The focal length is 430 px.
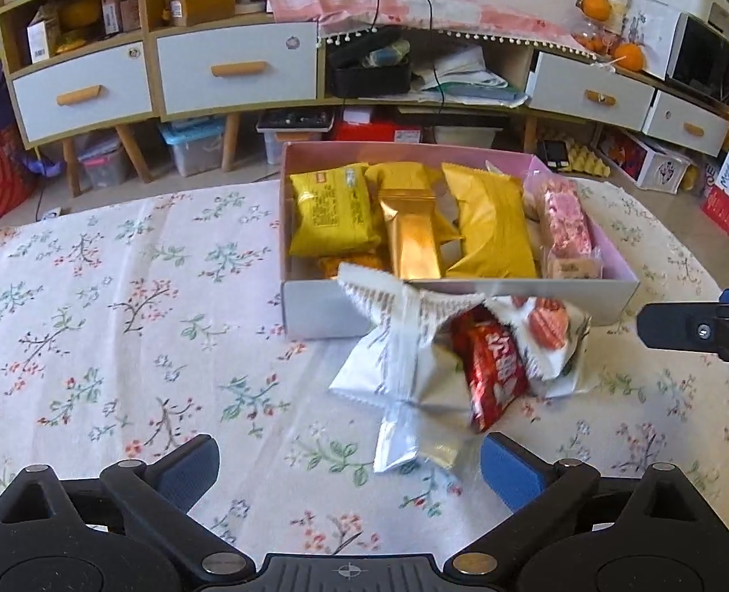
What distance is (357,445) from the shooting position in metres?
0.217

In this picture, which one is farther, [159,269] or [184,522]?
[159,269]

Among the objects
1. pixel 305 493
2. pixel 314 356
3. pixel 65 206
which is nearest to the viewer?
pixel 305 493

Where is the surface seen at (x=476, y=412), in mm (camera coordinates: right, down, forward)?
(61, 62, 220)

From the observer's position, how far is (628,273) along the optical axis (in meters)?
0.278

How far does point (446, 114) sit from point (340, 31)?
362mm

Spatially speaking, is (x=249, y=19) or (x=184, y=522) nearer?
(x=184, y=522)

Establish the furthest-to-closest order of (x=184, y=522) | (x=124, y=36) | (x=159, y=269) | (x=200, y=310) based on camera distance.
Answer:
(x=124, y=36) > (x=159, y=269) > (x=200, y=310) > (x=184, y=522)

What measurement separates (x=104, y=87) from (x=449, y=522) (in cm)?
107.1

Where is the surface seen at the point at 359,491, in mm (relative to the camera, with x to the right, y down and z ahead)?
(-2, 97, 198)

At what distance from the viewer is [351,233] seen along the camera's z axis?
0.286m

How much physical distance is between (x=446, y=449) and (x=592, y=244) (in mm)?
233

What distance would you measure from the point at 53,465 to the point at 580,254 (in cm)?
38.7

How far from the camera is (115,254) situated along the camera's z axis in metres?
0.318

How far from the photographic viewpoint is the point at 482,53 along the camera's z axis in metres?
1.005

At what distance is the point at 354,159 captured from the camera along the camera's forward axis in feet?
1.262

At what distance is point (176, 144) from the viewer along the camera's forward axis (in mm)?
975

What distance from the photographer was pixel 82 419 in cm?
21.0

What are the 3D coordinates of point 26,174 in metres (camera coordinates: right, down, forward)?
(-0.981, -0.387, 0.931)

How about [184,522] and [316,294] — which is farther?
[316,294]

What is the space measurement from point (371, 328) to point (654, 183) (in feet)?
4.995

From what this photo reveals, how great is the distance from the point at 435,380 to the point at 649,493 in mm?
142

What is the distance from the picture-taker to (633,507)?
6.6 cm
